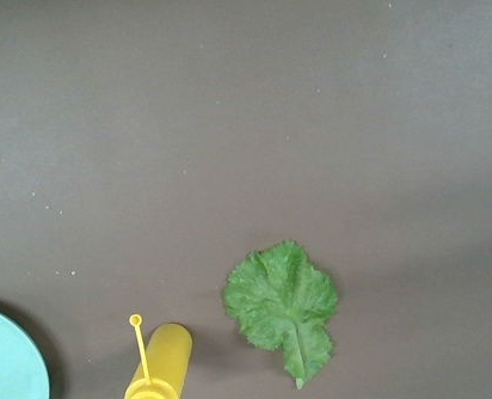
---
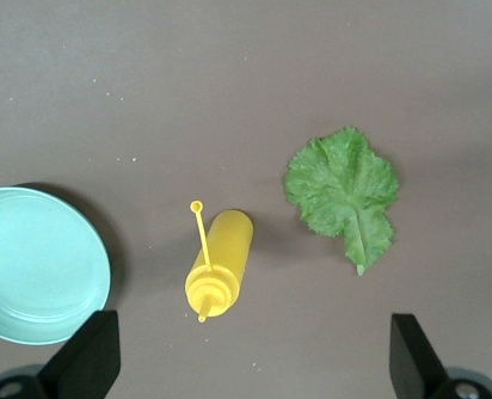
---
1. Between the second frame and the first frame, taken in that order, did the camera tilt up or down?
up
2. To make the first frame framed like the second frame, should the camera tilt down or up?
down
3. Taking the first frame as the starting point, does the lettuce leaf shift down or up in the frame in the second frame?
up
